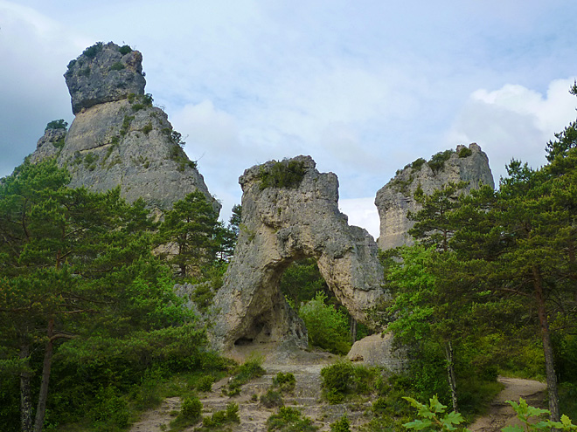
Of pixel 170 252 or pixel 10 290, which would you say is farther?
pixel 170 252

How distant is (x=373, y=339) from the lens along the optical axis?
2275 cm

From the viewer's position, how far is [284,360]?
84.0 feet

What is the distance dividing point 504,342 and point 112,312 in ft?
44.3

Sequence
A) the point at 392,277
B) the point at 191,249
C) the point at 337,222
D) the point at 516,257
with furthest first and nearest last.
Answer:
1. the point at 191,249
2. the point at 337,222
3. the point at 392,277
4. the point at 516,257

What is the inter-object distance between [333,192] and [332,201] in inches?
25.7

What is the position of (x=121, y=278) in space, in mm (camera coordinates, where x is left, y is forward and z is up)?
(5527, 14758, -2089)

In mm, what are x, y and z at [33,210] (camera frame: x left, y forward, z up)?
(8238, 14375, 170)

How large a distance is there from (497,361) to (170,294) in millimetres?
15652

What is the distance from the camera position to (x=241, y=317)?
26812 mm

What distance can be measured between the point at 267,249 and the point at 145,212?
36.3 ft

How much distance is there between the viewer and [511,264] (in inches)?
556

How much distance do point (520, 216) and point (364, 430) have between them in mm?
9043

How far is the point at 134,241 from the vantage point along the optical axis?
52.9 ft

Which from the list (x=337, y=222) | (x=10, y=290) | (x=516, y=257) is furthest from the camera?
(x=337, y=222)

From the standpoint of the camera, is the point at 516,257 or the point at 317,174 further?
the point at 317,174

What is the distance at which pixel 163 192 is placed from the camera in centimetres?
4584

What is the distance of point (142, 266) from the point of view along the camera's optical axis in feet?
50.0

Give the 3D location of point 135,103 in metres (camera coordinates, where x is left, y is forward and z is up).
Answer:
(18.87, 55.00, 13.95)

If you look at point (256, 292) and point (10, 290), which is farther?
point (256, 292)

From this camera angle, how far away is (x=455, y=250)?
18266 mm

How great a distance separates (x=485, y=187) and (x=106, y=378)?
1775 cm

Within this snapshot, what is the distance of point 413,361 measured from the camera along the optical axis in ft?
63.9
